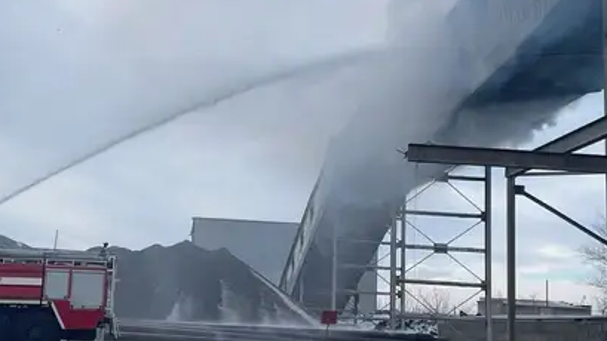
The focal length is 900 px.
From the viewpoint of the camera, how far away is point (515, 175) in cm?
1381

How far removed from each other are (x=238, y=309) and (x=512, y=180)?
942 inches

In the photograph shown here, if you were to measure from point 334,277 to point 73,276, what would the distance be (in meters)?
10.0

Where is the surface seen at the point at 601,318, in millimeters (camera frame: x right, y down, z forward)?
(9322, 4649, 29280)

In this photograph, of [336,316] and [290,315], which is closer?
[336,316]

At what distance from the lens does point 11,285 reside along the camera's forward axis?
23.2 metres

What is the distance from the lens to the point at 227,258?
129ft

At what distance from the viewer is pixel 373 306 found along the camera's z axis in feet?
143

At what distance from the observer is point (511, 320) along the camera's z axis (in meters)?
13.6

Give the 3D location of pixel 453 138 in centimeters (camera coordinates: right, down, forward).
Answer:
(435, -93, 2684)

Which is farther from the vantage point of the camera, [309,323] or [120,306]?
[120,306]

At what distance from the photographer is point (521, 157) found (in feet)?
40.7

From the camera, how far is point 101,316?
23.7 m

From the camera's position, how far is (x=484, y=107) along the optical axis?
25.3 metres

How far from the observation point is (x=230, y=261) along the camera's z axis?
3909 cm

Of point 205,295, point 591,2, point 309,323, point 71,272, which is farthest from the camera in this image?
point 205,295

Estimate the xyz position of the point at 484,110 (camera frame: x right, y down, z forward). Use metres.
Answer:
(5.00, -1.67, 25.60)

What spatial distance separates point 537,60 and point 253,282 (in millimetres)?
18480

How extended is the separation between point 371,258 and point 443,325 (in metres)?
4.37

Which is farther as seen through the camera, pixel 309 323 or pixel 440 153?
pixel 309 323

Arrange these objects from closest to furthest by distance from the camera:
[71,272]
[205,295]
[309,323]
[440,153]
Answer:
[440,153], [71,272], [309,323], [205,295]

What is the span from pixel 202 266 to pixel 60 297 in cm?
1569

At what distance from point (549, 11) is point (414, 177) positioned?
8.19 metres
